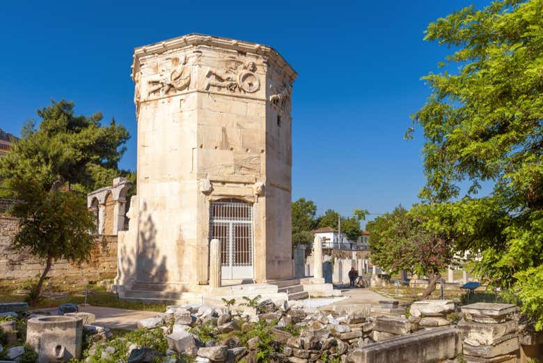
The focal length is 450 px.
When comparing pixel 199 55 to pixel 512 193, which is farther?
pixel 199 55

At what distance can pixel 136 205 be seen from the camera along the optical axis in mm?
16812

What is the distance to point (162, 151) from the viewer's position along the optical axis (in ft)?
52.9

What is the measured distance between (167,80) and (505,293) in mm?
12791

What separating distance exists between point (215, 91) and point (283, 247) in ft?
21.1

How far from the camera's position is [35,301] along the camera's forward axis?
44.7 feet

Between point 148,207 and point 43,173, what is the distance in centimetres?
2002

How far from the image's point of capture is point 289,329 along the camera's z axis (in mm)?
9922

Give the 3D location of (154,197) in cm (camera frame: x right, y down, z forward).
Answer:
(-420, 58, 1602)

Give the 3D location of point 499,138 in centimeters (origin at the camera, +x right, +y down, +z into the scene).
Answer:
(432, -80, 843)

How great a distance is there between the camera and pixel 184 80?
1584cm

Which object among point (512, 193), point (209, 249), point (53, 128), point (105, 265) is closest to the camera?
point (512, 193)

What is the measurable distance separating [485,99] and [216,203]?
962 centimetres

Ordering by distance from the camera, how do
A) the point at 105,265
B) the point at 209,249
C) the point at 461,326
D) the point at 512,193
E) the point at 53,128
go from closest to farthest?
the point at 461,326, the point at 512,193, the point at 209,249, the point at 105,265, the point at 53,128

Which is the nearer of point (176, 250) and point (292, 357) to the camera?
point (292, 357)

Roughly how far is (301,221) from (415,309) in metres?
56.2

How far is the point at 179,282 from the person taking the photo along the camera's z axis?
15.1 metres

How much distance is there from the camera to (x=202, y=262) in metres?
14.9

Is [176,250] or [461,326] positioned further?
[176,250]

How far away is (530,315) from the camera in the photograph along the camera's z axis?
7.45 meters

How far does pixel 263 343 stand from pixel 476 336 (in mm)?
3830

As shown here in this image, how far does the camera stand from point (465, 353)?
699cm

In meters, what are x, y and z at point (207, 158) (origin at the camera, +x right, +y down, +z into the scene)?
(-2.24, -0.80, 15.48)
